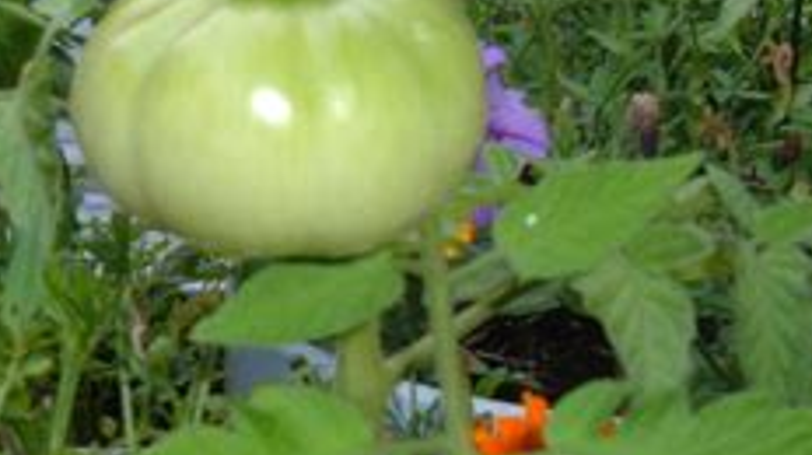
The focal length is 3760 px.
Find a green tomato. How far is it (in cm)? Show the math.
Location: (285, 103)
Edge pixels: (71, 117), (484, 92)
Size in pixels = sqrt((484 - 71)^2 + (117 - 92)^2) = 414 px
Actual size: about 6.6 cm
Depth = focal length * actual size / size in pixels = 3760 * 6.6 / 414 = 59.9 cm
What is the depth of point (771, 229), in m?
0.75
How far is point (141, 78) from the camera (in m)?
0.61
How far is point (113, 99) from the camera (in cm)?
61.2
